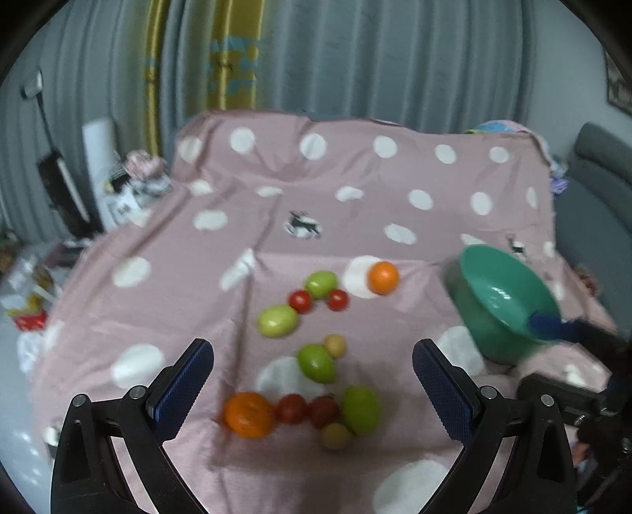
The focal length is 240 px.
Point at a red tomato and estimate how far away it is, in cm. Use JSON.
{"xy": [299, 300], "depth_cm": 29.4}
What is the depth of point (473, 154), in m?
0.580
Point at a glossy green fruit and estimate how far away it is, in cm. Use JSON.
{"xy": [277, 320], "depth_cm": 26.1}
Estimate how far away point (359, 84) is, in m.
0.813
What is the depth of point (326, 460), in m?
0.166
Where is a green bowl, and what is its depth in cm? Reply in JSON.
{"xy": [494, 291], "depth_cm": 34.9}
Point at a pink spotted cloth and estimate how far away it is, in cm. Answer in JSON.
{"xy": [222, 250], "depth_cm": 38.5}
